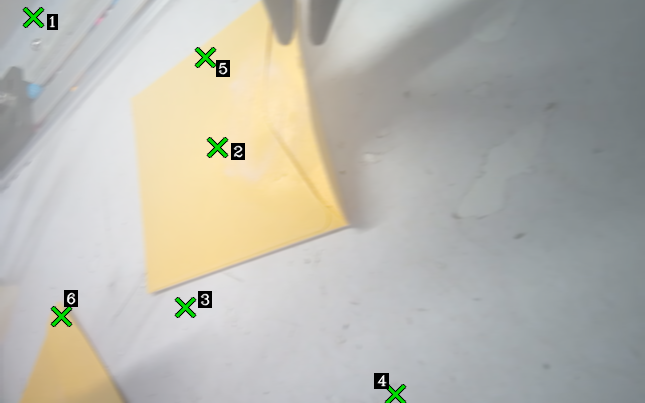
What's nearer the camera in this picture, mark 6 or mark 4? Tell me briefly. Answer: From the camera's viewpoint, the closer of mark 6 and mark 4 is mark 4.
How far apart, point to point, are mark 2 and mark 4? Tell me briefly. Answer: The 3D distance between mark 2 and mark 4 comes to 118 millimetres.
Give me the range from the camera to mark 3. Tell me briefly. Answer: Measured from the camera, mark 3 is 139 millimetres away.
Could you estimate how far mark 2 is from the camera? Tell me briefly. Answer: In camera coordinates, mark 2 has a depth of 142 millimetres.
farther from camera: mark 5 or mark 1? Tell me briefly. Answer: As for mark 5 and mark 1, the farther away is mark 1.
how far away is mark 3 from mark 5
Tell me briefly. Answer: The direct distance between mark 5 and mark 3 works out to 118 millimetres.
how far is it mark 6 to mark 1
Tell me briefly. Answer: A string stretched from mark 6 to mark 1 would measure 255 millimetres.
